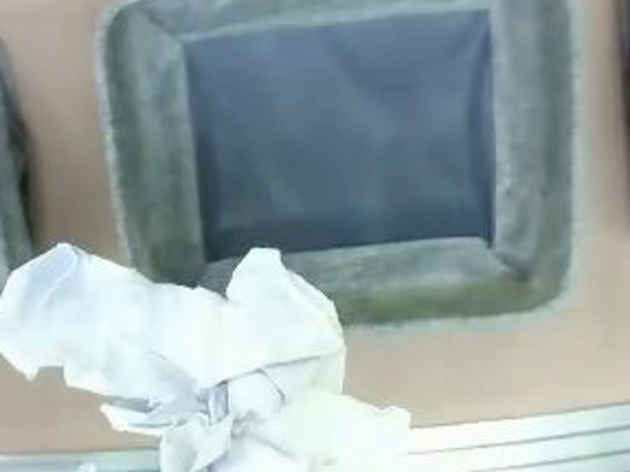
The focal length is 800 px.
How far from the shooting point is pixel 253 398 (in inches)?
4.24

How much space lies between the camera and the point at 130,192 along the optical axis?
1.608ft

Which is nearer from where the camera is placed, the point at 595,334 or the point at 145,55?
the point at 145,55

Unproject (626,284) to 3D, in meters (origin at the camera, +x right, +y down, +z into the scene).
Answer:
(0.240, 0.036, 0.581)

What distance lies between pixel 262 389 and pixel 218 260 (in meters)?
0.454

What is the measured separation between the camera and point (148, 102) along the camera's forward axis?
520 millimetres

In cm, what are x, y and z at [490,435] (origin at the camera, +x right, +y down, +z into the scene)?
(18.2, 20.1, 78.4)

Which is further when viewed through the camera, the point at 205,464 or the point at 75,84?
the point at 75,84

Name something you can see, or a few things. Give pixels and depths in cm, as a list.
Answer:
- crumpled wad (209,402): 10.9 cm

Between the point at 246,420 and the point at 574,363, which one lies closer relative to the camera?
the point at 246,420

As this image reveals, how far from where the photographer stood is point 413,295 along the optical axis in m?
0.560

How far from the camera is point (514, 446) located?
2.586 feet

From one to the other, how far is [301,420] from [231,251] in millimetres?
452

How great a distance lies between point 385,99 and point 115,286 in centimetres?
43.2

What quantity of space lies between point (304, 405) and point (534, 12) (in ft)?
1.464

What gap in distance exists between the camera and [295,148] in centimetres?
53.9

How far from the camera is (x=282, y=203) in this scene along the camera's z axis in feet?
1.806

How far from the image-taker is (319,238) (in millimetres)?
558
